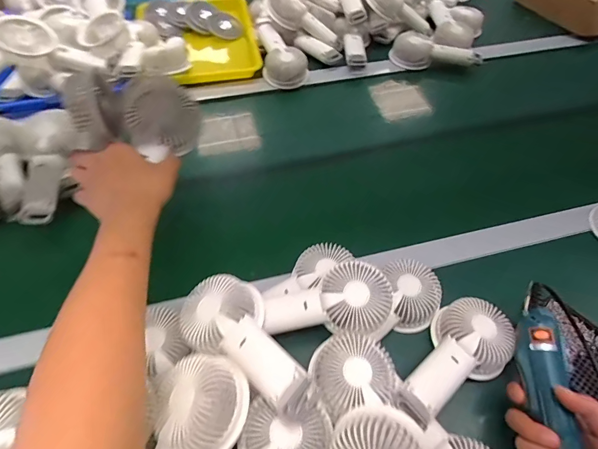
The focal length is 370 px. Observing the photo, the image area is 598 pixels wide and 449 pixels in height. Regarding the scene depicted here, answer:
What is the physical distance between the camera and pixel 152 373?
395 millimetres

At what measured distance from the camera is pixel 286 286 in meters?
0.46

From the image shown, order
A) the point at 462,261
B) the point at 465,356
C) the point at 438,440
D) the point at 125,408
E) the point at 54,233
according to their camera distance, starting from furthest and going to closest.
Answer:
the point at 54,233, the point at 462,261, the point at 465,356, the point at 438,440, the point at 125,408

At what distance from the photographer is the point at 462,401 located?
425 mm

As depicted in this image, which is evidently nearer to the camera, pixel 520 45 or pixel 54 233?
pixel 54 233

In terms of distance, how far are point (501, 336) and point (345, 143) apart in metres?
0.54

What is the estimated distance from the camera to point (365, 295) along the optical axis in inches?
15.90

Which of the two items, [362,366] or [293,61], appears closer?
[362,366]

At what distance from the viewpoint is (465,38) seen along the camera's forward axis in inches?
33.44

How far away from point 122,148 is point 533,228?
56.4 cm

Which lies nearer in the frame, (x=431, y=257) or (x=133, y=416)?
(x=133, y=416)

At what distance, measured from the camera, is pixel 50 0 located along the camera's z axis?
0.82 meters

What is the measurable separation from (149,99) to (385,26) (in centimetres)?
59.9

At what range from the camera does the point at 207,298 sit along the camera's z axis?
0.39m

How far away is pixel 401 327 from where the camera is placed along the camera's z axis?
0.46m

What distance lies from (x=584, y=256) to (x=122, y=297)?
59.8 cm

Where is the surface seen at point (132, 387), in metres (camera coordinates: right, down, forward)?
(-0.104, 0.102, 0.234)

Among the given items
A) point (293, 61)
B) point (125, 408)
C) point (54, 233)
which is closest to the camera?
point (125, 408)

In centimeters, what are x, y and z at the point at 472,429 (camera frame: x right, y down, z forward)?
(19.3, 22.7, 41.5)

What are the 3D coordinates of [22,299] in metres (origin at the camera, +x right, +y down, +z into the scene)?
(-0.471, 0.127, 0.637)

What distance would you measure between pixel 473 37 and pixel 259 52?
1.678 feet

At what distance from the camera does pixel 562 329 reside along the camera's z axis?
0.45 meters

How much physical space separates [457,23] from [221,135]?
572mm
